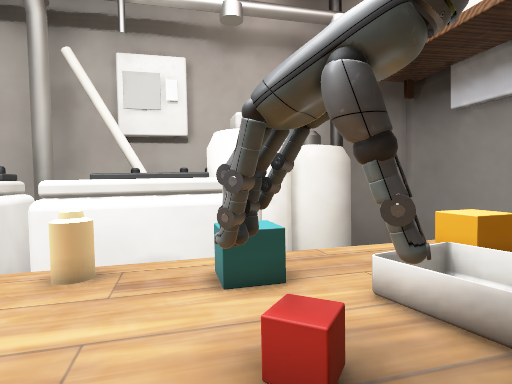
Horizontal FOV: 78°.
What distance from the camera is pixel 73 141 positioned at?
203.1cm

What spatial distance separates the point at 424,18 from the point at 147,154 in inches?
83.77

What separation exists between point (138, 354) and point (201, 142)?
203.9 centimetres

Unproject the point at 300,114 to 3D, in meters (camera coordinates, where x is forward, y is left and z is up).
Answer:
(0.243, -0.034, 0.059)

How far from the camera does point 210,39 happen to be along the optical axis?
7.304ft

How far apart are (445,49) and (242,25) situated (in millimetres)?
1328

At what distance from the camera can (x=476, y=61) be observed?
1.981 metres

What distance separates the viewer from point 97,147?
2.067 m

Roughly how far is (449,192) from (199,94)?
188.9 centimetres

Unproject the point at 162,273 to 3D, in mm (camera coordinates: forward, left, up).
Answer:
(513, 151, -131)

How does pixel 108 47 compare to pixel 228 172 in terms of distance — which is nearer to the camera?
pixel 228 172

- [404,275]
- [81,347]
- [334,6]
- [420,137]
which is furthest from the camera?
[420,137]

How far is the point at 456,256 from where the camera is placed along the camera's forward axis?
46.1cm

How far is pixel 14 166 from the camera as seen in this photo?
6.410 feet

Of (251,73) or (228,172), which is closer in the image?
(228,172)

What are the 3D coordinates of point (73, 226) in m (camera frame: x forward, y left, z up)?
(0.468, 0.268, -0.051)

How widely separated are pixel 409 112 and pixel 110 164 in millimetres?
2318

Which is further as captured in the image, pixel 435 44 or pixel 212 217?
pixel 435 44

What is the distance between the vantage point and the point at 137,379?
0.238 metres

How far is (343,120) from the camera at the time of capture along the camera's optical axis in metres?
0.193

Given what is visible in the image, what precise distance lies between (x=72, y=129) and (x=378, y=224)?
2345mm

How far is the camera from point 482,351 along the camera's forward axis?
26.7 centimetres

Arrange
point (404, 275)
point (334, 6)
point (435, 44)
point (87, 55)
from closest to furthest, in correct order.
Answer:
point (404, 275) < point (435, 44) < point (87, 55) < point (334, 6)
